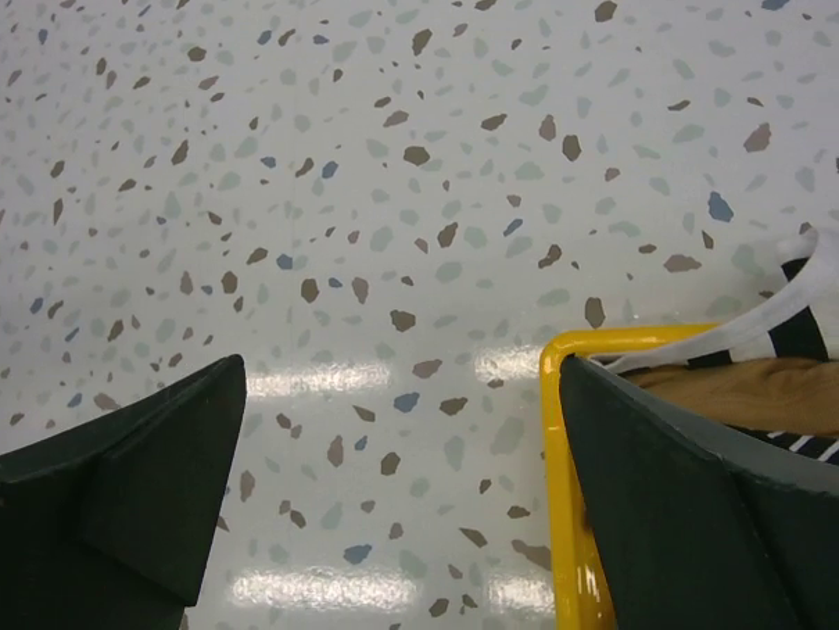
How far laterally do the gripper fingers have to travel to be aligned with the tan cloth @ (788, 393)? A rough figure will do.

From here, 7 inches to the right.

How far forward of the tool tip is the tan cloth, along the tool axis? A rough figure will do.

Close to 2 inches.

how much distance between gripper fingers and the yellow bin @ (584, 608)
A rough figure will do.

Something like 8 inches.

